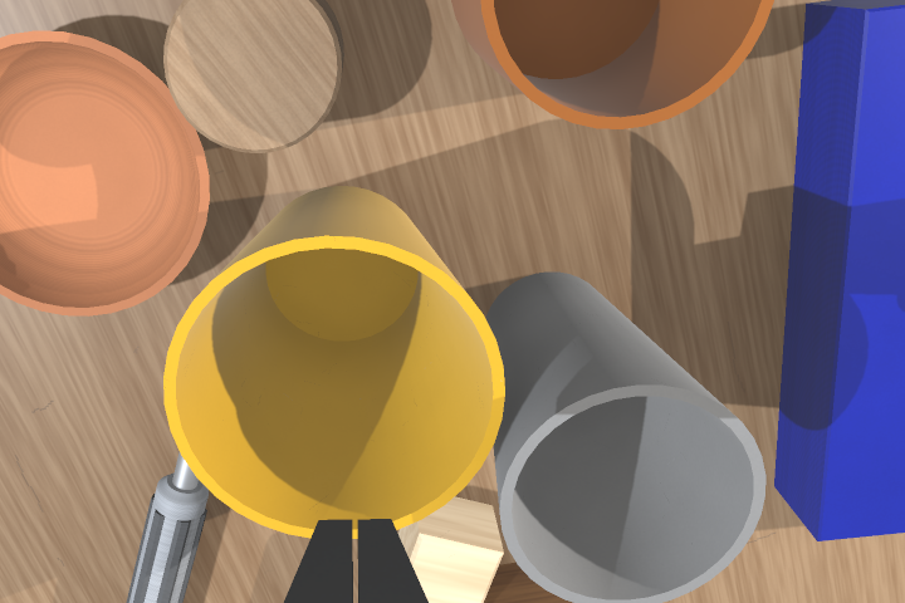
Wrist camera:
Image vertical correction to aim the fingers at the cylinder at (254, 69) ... up
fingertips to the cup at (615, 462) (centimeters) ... 14.5
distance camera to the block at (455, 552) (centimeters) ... 31.1
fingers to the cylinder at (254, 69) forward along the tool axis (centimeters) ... 12.7
